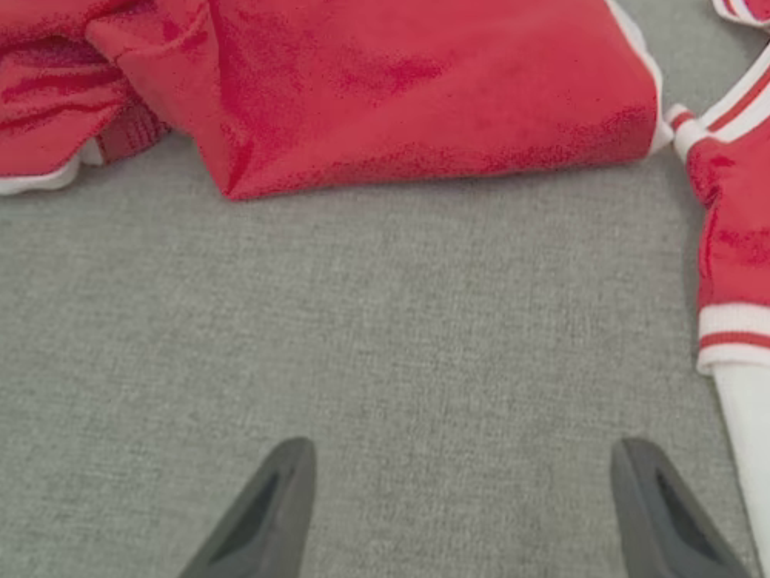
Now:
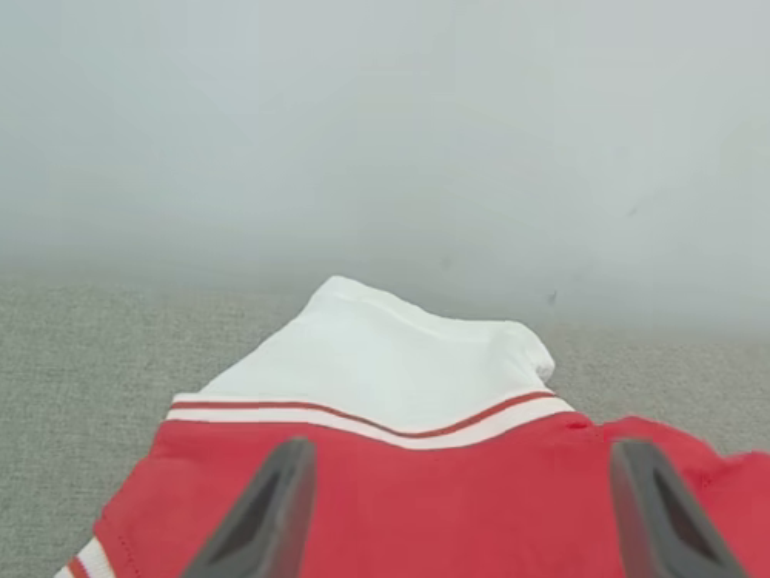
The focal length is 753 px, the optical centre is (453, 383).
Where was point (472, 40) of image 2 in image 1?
out of view
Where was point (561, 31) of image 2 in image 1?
out of view
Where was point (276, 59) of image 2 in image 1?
out of view
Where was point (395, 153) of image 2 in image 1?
out of view
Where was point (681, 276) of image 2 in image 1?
out of view
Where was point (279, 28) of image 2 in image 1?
out of view
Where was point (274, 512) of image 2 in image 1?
on the gripper
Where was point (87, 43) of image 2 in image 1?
out of view
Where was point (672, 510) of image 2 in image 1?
on the gripper
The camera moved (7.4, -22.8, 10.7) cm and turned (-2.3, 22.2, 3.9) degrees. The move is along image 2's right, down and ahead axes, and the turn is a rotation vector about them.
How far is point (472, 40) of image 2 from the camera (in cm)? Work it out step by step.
In image 1: out of view, so can't triangulate
Depth by eye ~ 39.4 cm
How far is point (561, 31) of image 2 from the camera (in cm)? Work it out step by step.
In image 1: out of view, so can't triangulate
Depth by eye ~ 39.9 cm
